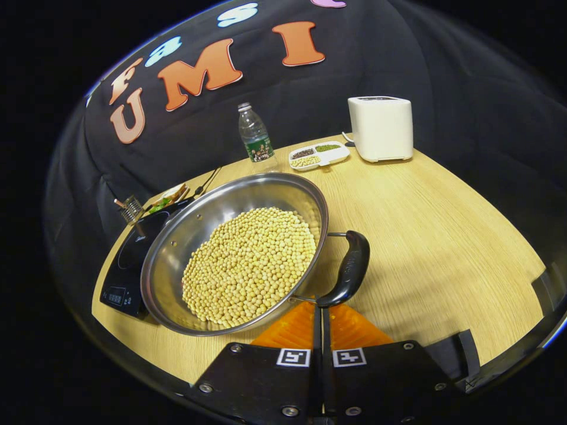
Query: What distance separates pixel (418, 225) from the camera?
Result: I'd say 19.5 centimeters.
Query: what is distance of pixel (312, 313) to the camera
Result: 10.9 centimeters from the camera.
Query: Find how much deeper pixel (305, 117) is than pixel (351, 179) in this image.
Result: Approximately 29.1 centimeters.
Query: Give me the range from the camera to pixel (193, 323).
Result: It's 15.8 centimeters away.
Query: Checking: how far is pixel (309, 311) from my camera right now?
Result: 11.1 centimeters, roughly.
